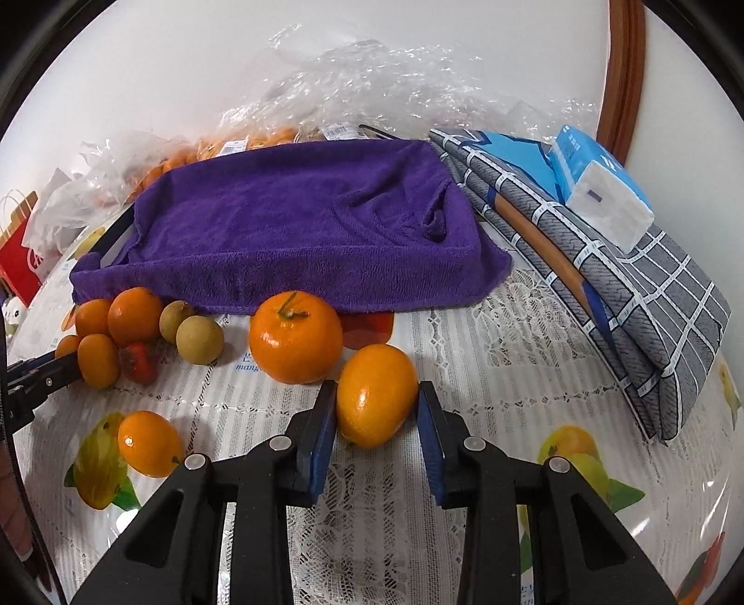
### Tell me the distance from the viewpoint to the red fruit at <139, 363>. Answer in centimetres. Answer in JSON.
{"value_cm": 11.5}

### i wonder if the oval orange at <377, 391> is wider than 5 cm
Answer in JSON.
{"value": false}

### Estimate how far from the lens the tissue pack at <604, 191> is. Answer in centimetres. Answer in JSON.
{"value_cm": 16.7}

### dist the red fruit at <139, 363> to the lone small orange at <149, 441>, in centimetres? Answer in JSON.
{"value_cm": 5.4}

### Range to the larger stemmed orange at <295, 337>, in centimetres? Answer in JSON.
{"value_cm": 11.0}

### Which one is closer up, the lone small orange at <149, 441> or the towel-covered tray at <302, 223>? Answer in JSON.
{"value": "lone small orange"}

